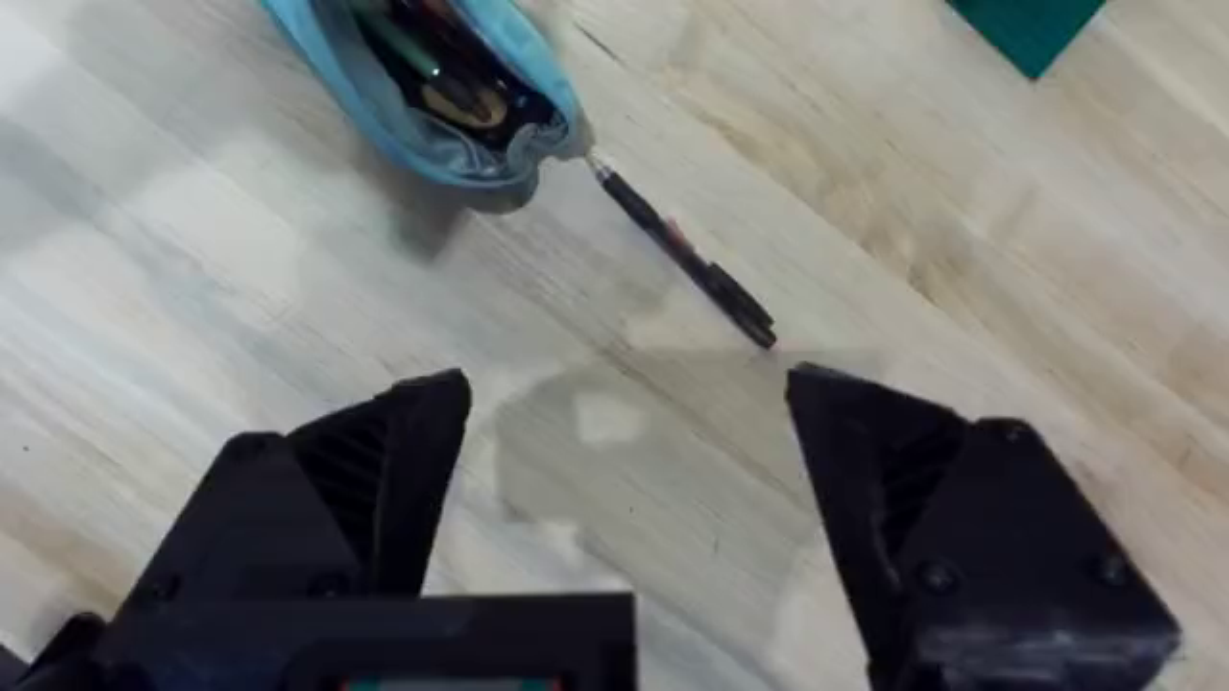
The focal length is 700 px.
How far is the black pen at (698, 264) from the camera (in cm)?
38.3
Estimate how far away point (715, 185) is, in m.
0.387
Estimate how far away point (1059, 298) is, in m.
0.395
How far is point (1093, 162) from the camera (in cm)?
39.6
